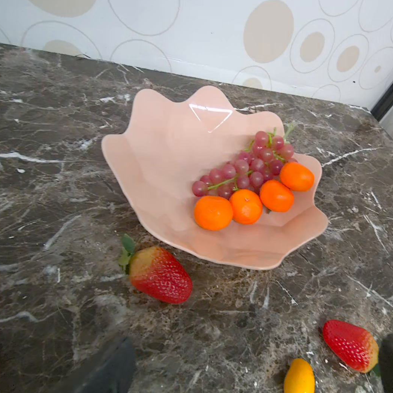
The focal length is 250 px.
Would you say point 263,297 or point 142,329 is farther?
point 263,297

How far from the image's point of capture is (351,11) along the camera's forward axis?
46.7cm

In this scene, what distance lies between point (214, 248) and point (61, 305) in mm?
133

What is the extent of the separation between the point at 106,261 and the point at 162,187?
0.092 metres

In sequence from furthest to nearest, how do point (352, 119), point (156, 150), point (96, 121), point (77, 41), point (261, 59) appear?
point (352, 119) → point (261, 59) → point (77, 41) → point (96, 121) → point (156, 150)

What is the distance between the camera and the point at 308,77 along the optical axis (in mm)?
562

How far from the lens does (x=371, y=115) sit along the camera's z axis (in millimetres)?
624

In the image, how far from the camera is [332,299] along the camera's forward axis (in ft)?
0.907

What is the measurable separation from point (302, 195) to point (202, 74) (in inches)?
12.81

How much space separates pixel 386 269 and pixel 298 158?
0.206 meters

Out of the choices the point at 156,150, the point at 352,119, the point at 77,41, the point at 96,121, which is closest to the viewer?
the point at 156,150

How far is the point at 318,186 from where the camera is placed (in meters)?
0.396

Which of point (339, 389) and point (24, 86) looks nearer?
point (339, 389)

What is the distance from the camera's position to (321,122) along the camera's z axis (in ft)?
1.726

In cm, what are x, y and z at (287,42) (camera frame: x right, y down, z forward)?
(18.9, -29.6, 49.8)

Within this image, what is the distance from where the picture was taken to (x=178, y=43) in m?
0.475

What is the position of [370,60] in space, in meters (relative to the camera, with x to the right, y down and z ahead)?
(0.427, -0.316, 0.552)

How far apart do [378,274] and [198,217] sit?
10.71 inches

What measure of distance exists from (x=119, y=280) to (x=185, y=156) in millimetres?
166

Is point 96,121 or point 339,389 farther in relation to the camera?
point 96,121

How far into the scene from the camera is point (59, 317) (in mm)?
231

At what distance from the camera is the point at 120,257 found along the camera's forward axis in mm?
261

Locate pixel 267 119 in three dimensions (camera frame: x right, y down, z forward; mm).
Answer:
(105, -106, 359)
